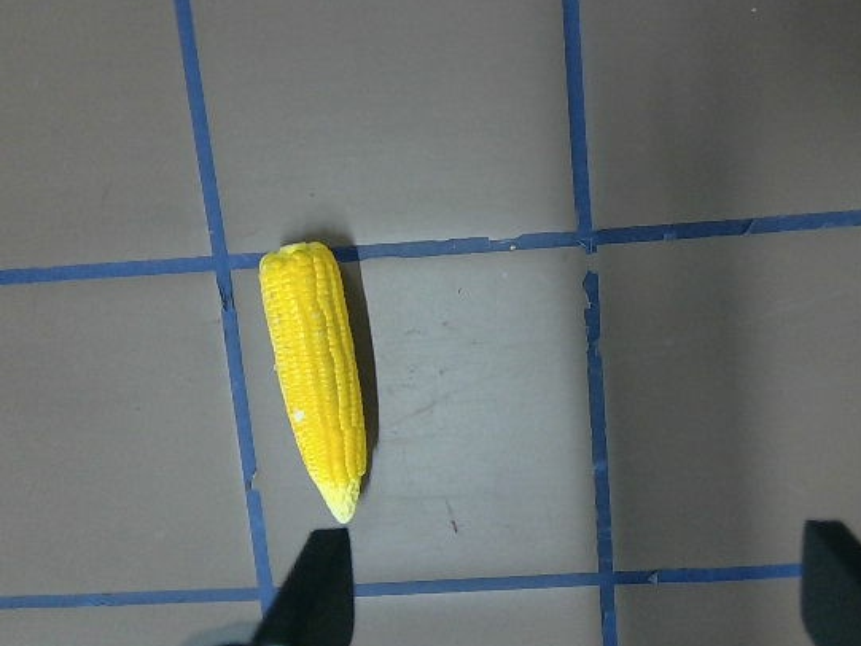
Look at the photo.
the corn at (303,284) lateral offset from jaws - left by 14.3 centimetres
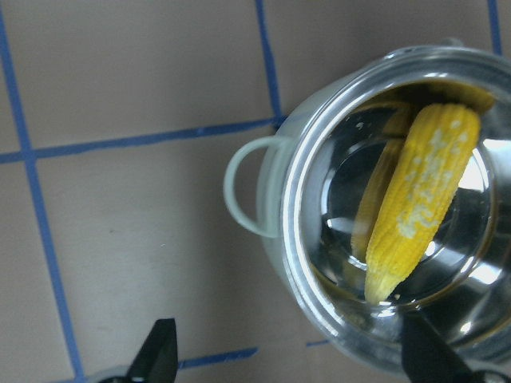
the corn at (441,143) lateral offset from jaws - right by 13.0 centimetres
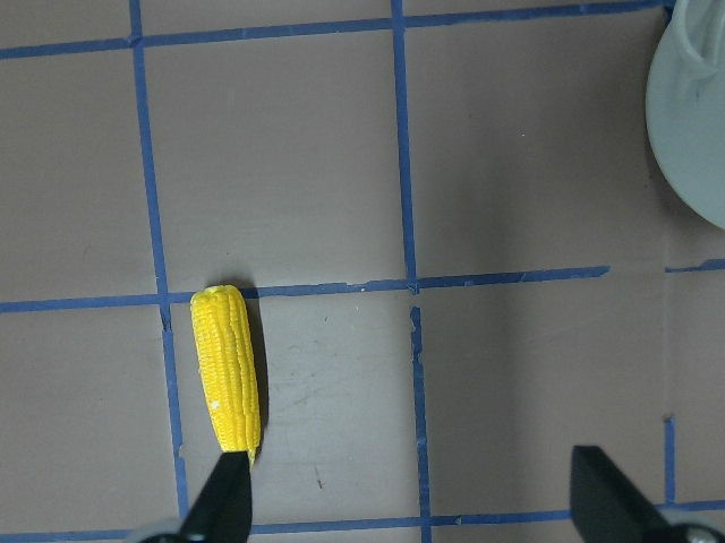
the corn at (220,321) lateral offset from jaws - left by 14.5 centimetres
